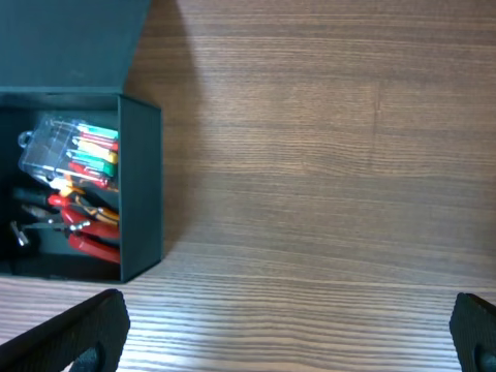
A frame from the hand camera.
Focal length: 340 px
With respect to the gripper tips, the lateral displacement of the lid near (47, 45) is 24.4cm to the left.
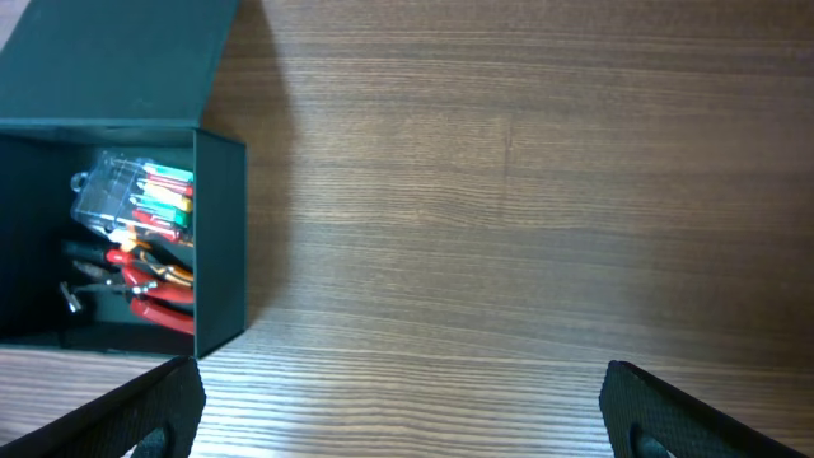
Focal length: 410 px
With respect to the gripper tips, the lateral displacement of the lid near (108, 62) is 24.5cm to the left.
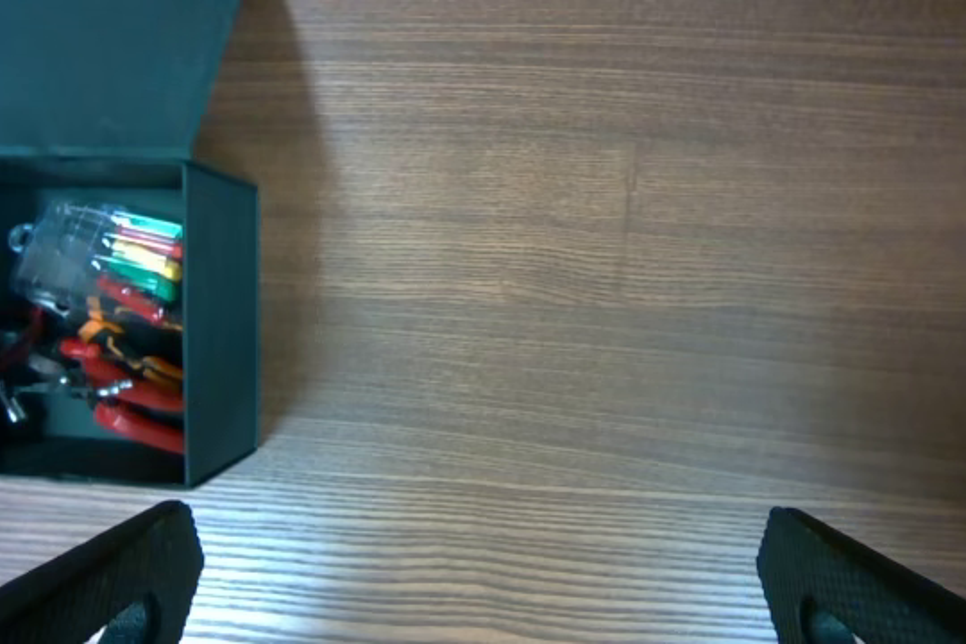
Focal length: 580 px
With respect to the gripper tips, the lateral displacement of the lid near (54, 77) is 24.6cm to the left.
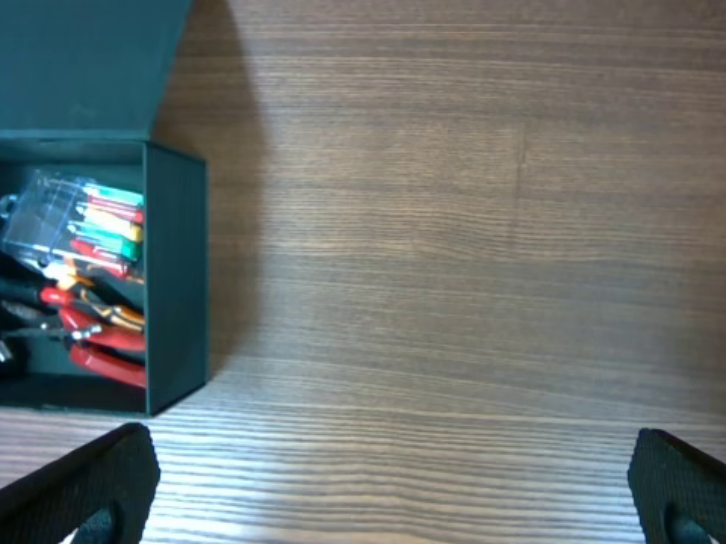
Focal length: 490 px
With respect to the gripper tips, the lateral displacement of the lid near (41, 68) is 24.3cm to the left.
